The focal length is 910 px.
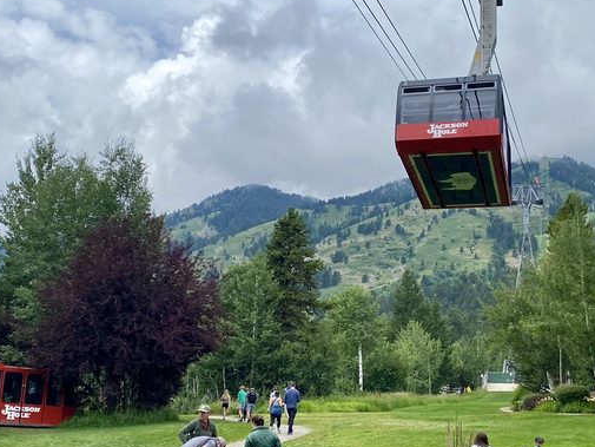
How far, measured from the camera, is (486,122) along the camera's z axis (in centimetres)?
1837

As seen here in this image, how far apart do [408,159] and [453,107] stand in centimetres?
160

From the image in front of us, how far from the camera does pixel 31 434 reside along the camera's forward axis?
31948 mm

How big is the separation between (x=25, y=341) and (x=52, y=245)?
8828mm

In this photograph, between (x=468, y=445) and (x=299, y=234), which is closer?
(x=468, y=445)

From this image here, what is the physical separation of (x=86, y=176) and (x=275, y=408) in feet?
96.7

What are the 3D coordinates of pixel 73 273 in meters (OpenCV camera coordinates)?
(-9.62, 2.15, 39.46)

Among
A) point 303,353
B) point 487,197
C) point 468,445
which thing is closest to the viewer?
point 468,445

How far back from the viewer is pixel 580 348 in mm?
41491

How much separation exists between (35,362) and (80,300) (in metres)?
3.31

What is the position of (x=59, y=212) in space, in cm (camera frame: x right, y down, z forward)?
(-1410, -60, 5457)

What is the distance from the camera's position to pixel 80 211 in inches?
2143

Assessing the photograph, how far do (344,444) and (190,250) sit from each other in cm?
1701

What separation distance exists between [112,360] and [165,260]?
4910mm

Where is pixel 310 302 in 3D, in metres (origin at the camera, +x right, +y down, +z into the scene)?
(1.01, 6.07, 69.65)

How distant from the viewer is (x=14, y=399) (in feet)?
124

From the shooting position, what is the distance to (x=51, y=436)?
30543 millimetres

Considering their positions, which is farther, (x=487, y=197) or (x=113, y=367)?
(x=113, y=367)

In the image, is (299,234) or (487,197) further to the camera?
(299,234)

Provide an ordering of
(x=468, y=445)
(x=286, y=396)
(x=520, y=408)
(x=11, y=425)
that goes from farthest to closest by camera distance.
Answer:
(x=520, y=408)
(x=11, y=425)
(x=286, y=396)
(x=468, y=445)

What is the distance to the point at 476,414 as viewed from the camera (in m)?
43.9

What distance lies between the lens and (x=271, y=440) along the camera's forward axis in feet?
46.5

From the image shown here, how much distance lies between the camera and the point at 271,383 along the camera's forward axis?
220 feet
